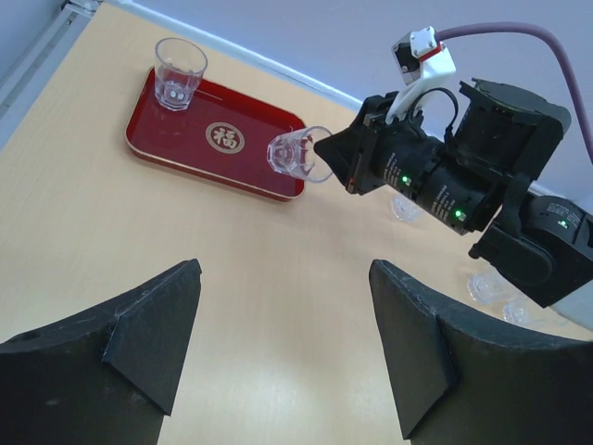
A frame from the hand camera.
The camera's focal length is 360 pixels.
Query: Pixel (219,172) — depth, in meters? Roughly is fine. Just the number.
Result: 0.48
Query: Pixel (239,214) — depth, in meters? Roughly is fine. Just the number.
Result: 0.46
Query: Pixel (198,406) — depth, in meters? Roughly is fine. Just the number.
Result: 0.34
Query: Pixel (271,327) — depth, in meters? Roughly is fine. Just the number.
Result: 0.41
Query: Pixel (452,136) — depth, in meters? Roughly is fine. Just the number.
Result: 0.29
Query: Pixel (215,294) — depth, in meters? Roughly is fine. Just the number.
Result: 0.40
